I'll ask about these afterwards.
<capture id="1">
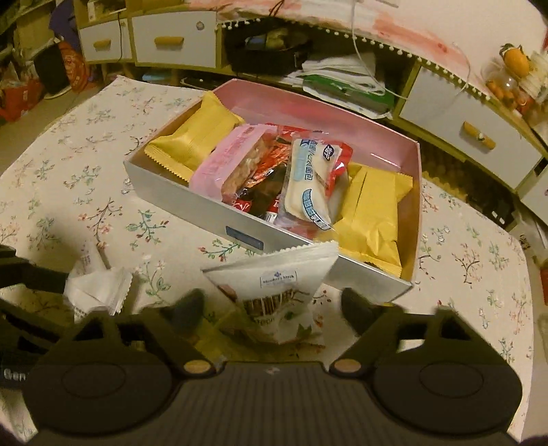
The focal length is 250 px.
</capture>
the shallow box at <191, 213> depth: 201 millimetres.
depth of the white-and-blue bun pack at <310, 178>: 199 millimetres.
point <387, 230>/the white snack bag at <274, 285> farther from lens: Point <387, 230>.
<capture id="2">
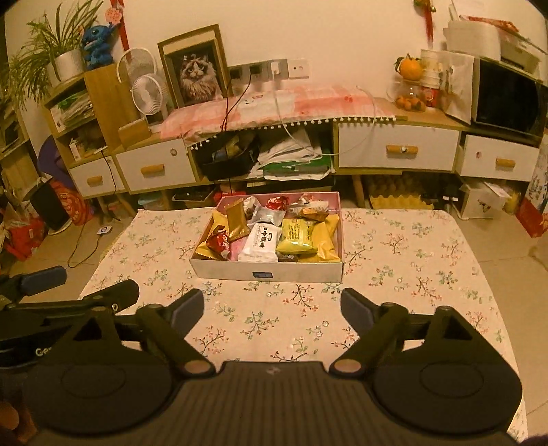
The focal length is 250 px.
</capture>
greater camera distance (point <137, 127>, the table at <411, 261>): Point <137, 127>.
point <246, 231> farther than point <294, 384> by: 384 millimetres.
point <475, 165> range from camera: 716 millimetres.
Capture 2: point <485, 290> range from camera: 310 millimetres.
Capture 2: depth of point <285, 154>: 905 millimetres.
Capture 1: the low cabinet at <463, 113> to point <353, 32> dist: 347 millimetres.
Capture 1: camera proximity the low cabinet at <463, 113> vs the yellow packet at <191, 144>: The yellow packet.
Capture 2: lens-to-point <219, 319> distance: 367 millimetres.
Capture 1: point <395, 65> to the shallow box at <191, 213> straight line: 719 millimetres.
